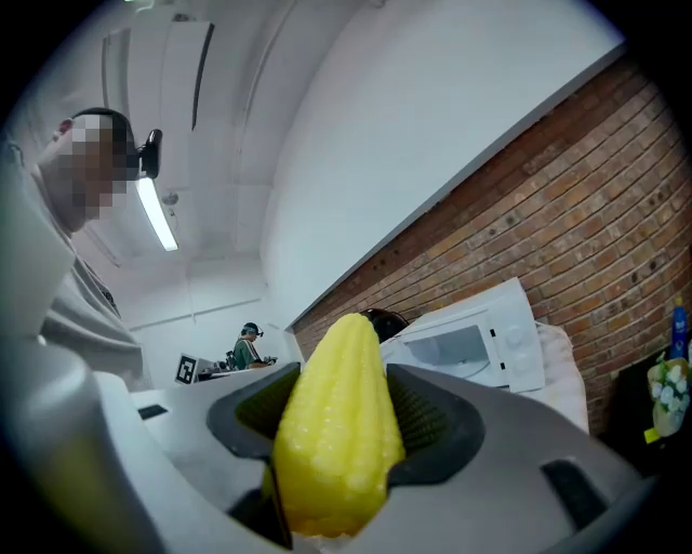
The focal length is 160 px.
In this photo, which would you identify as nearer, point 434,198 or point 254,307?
point 434,198

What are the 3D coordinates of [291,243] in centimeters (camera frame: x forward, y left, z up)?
(165.8, 57.2, 37.8)

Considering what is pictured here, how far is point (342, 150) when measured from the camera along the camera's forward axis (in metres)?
0.831

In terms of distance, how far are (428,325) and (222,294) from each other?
3163 millimetres

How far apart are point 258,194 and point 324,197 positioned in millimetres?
1461

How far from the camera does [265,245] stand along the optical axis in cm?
257.6

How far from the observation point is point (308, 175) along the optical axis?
3.821 ft

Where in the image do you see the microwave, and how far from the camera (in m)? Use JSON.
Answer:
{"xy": [467, 344], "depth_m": 0.558}

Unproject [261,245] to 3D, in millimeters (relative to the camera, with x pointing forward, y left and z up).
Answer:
(2890, 1614, 664)

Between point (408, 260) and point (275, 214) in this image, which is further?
point (275, 214)

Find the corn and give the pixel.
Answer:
(337, 433)

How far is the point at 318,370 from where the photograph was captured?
9.0 centimetres

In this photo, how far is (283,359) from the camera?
2501 mm

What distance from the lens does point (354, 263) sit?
3.116ft

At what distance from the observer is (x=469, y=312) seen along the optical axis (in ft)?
1.254

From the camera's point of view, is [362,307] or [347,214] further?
[362,307]

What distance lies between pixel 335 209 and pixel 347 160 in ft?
0.983

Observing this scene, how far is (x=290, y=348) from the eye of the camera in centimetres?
262.0

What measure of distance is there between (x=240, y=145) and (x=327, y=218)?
1409mm
